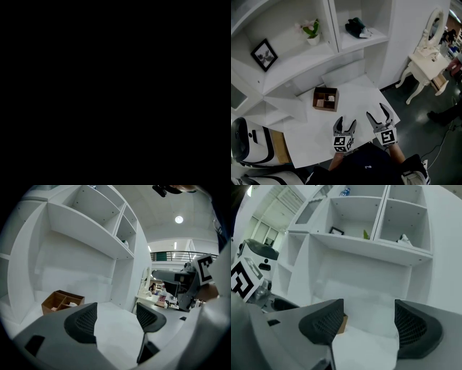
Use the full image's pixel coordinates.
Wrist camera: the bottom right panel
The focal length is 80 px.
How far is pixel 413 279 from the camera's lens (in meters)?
0.384

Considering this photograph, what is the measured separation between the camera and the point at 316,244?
21.13 inches

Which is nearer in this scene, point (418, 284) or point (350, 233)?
point (418, 284)

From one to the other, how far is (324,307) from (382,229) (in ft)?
2.168

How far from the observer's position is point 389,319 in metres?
0.457

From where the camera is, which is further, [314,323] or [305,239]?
[305,239]

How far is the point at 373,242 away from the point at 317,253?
1.431 feet

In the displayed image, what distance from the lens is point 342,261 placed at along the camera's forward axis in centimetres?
63.4

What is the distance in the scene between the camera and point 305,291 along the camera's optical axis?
0.599 metres

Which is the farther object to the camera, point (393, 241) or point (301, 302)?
point (301, 302)

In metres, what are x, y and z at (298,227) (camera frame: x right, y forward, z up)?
(-0.367, 0.487, 0.334)

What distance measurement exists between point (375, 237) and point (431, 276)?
1.005ft

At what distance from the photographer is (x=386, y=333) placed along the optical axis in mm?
456

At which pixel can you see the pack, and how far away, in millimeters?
[404, 238], 262 millimeters

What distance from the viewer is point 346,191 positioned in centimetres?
44.8

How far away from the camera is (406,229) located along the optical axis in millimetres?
430

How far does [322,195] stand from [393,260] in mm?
762

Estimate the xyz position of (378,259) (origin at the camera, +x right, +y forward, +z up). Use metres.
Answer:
(0.225, 0.517, 0.127)
